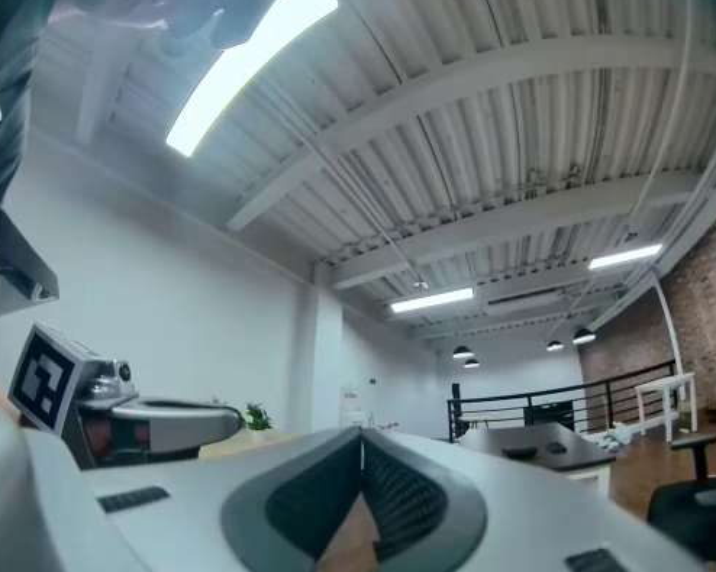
The distance between the lens and pixel (x=392, y=291) is 4.2m.
In this photo, of pixel (x=396, y=359) and pixel (x=432, y=245), the more distant one is pixel (x=396, y=359).
The distance between the lens and pixel (x=471, y=271) is 3.5m.
